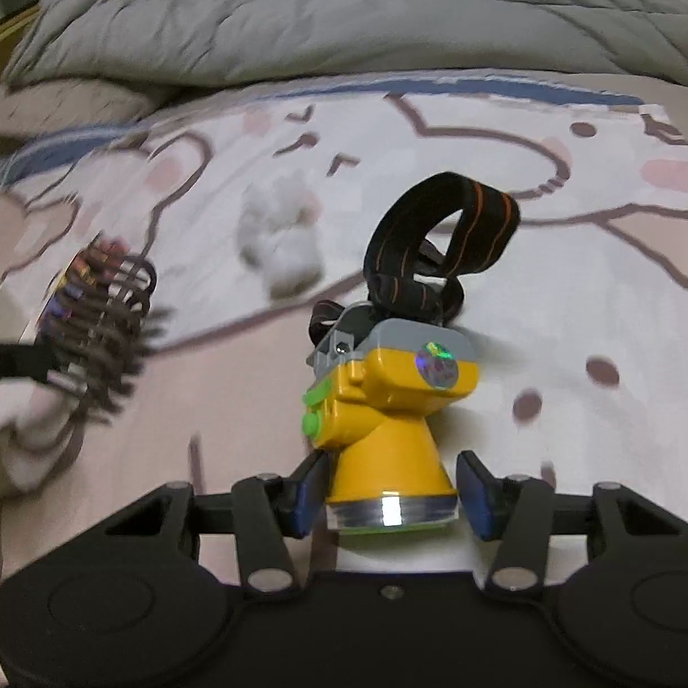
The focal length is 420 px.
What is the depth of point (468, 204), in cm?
12.3
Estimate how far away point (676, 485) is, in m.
0.159
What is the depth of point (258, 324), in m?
0.235
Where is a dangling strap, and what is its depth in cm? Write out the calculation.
Position in the image: (401, 252)
Endpoints: (383, 315), (480, 184)
Apparent size = sqrt((480 - 383)^2 + (315 - 184)^2) = 163 px
Real size: about 5.3 cm
Distance = focal length * real size / apparent size = 420 * 5.3 / 163 = 13.7 cm
